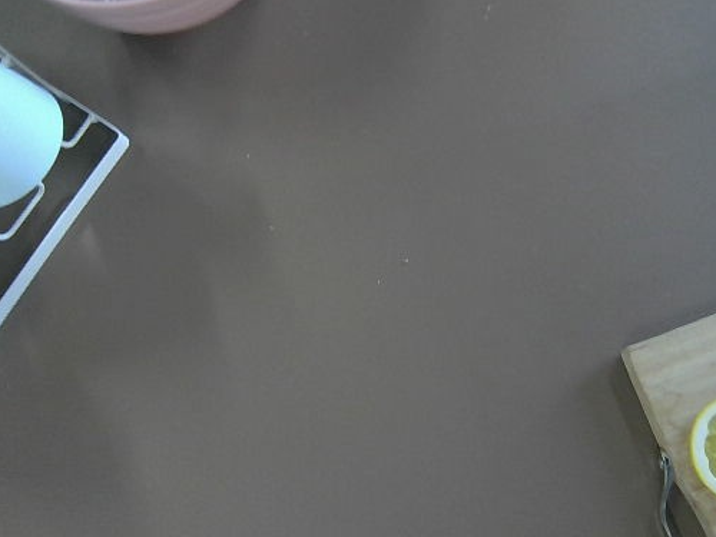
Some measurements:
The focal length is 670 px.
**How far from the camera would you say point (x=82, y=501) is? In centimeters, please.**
42.1 cm.

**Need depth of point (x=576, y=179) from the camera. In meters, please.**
0.426 m.

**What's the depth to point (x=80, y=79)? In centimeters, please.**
46.8 cm.

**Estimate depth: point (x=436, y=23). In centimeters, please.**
45.2 cm.

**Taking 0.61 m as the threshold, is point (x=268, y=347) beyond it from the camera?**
Nope.

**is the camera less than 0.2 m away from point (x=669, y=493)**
Nope.

